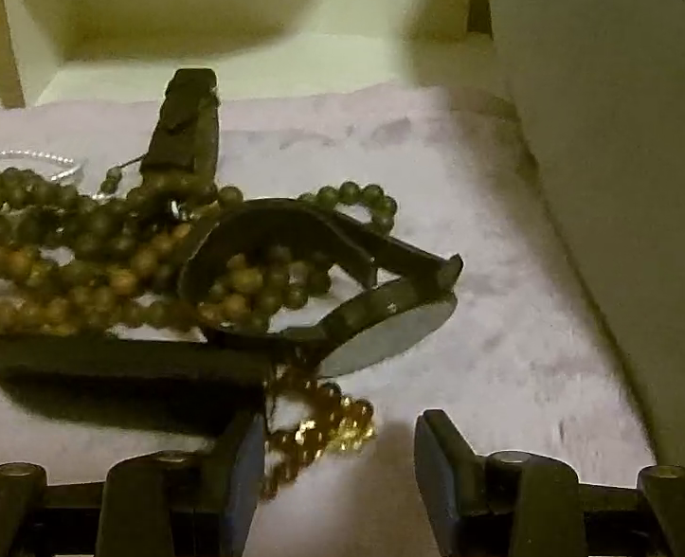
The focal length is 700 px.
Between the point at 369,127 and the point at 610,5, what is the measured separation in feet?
0.395

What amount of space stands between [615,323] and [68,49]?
1.031 ft

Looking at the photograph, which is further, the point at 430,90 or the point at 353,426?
the point at 430,90

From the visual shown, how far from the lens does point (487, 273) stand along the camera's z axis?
22.6 centimetres

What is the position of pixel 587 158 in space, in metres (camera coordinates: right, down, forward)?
(0.078, -0.037, 0.211)

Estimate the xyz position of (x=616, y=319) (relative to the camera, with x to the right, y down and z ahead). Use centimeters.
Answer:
(8.1, 1.3, 19.8)

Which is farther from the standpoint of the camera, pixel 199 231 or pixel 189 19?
pixel 189 19

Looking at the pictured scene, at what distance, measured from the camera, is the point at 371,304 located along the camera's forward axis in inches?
7.01

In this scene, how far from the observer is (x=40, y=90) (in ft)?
1.066

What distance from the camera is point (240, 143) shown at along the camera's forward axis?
0.923 ft

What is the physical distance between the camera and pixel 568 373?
195 mm

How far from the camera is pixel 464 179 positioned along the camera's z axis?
263 millimetres

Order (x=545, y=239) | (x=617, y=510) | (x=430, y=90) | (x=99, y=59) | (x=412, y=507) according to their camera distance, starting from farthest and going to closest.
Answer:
1. (x=99, y=59)
2. (x=430, y=90)
3. (x=545, y=239)
4. (x=412, y=507)
5. (x=617, y=510)

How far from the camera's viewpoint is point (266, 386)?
17.2cm

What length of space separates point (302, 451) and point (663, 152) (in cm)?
12.3

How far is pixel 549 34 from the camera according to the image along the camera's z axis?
233mm

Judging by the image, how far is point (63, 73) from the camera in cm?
34.3

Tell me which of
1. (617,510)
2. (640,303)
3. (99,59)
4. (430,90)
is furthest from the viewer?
(99,59)

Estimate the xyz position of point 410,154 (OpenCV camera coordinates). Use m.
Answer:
(0.027, -0.049, 0.275)

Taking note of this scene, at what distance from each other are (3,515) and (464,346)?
15.1cm

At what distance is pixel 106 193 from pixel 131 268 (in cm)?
6.0

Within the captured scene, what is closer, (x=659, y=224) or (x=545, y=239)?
(x=659, y=224)

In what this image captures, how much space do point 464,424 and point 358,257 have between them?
0.053 metres
